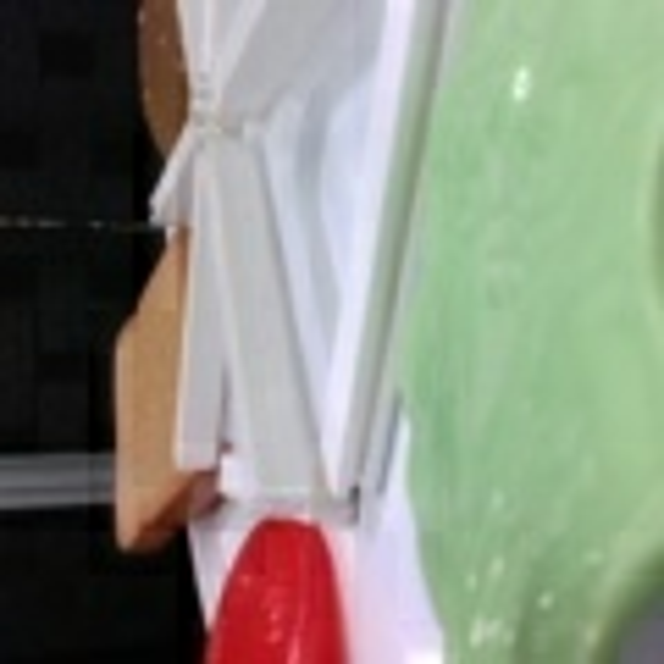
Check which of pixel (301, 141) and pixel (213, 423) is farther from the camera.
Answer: The farther one is pixel (213, 423).
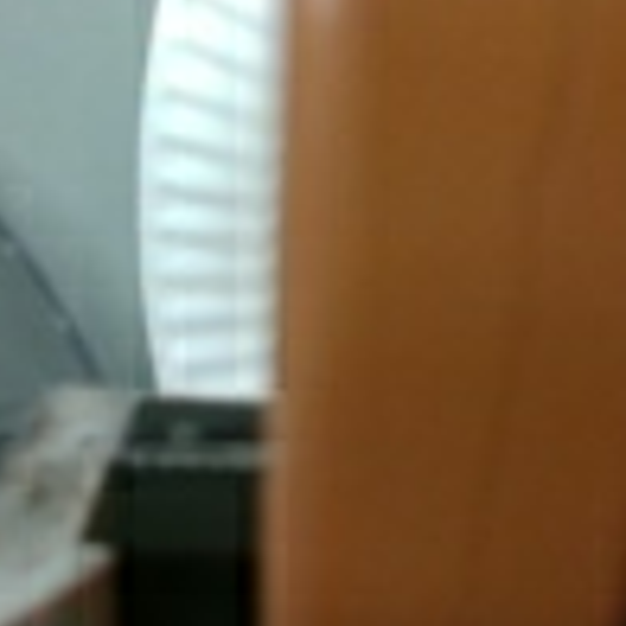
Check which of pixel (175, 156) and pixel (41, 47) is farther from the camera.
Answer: The farther one is pixel (41, 47).
